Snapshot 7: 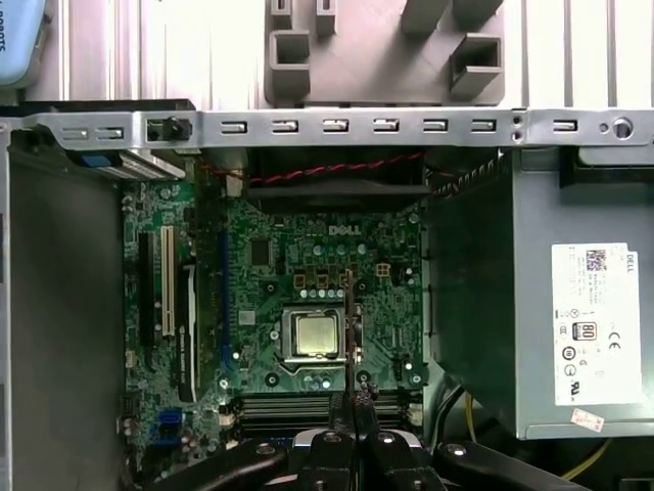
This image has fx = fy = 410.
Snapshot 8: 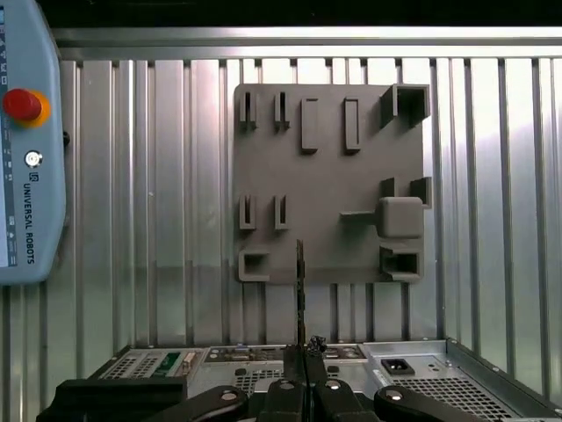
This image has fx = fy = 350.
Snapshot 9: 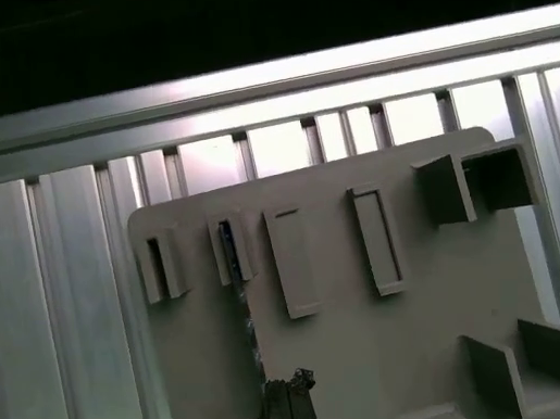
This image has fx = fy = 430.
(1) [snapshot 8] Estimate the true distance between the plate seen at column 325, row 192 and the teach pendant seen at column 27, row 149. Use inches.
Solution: ~12.0 in
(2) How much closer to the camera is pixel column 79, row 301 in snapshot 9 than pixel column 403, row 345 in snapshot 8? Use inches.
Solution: 5.8 in
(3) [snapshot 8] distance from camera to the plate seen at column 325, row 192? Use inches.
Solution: ~14.9 in
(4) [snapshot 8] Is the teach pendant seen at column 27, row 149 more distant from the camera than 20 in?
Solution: no
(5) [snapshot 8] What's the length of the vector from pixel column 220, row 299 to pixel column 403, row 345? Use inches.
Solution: ~8.1 in
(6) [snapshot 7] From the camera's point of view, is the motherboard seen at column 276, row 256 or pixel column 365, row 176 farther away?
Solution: the motherboard seen at column 276, row 256
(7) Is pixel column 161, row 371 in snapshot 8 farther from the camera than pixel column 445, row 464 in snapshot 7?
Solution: yes
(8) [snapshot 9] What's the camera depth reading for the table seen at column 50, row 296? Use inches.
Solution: ~9.0 in
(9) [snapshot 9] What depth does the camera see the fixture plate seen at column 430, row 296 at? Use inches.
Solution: ~9.3 in
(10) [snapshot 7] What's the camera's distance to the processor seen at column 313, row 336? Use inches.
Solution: ~12.9 in
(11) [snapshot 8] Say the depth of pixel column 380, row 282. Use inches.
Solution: ~15.2 in
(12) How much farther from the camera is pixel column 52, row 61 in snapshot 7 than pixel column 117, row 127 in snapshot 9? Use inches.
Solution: 3.9 in
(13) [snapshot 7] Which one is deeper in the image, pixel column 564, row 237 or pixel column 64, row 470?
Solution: pixel column 64, row 470
